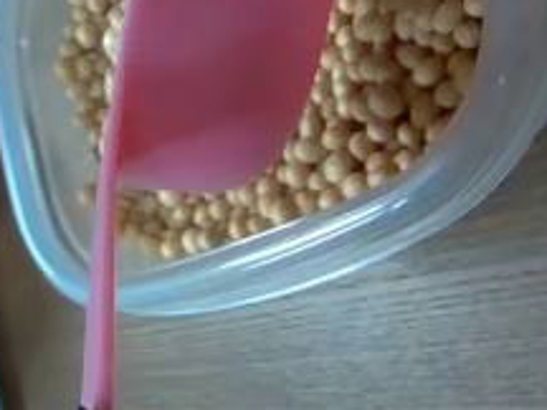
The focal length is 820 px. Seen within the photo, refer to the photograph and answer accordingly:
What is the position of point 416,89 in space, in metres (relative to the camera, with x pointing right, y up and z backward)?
(0.030, 0.025, -0.186)

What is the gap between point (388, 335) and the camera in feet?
0.790

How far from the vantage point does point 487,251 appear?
0.719 ft

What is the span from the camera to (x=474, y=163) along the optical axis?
0.145 m

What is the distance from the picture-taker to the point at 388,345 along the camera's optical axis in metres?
0.241

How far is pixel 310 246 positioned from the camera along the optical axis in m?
0.172

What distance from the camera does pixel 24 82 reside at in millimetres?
235

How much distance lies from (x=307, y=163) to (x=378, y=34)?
0.034 meters

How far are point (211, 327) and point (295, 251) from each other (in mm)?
122

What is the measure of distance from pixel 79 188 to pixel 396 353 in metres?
0.100

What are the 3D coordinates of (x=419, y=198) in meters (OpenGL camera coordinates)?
(0.025, 0.001, -0.154)

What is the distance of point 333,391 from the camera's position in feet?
0.839

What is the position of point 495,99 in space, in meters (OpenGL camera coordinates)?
(0.035, 0.017, -0.141)

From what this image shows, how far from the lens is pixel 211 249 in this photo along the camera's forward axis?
209 millimetres

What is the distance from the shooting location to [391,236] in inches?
6.26

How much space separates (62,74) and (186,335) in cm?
10.9
